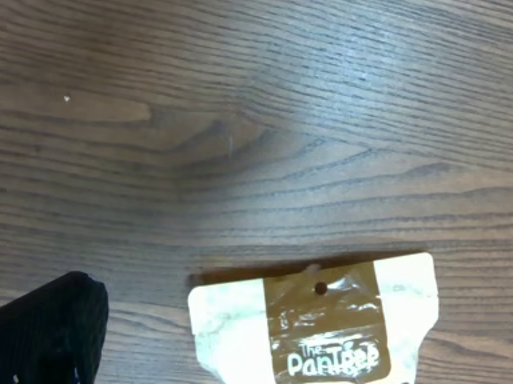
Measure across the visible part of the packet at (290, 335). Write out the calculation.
Real size ≈ 15.8 cm
Edges: (197, 348), (437, 315)
Size in pixels = √((437 − 197)² + (348 − 315)²) = 242 px
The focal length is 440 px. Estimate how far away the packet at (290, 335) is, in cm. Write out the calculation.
Depth = focal length × real size ÷ size in pixels = 440 × 15.8 ÷ 242 = 28.7 cm
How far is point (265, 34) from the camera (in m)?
0.25
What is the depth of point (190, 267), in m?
0.27
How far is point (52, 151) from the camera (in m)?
0.24
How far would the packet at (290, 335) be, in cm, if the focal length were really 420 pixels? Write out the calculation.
Depth = focal length × real size ÷ size in pixels = 420 × 15.8 ÷ 242 = 27.4 cm
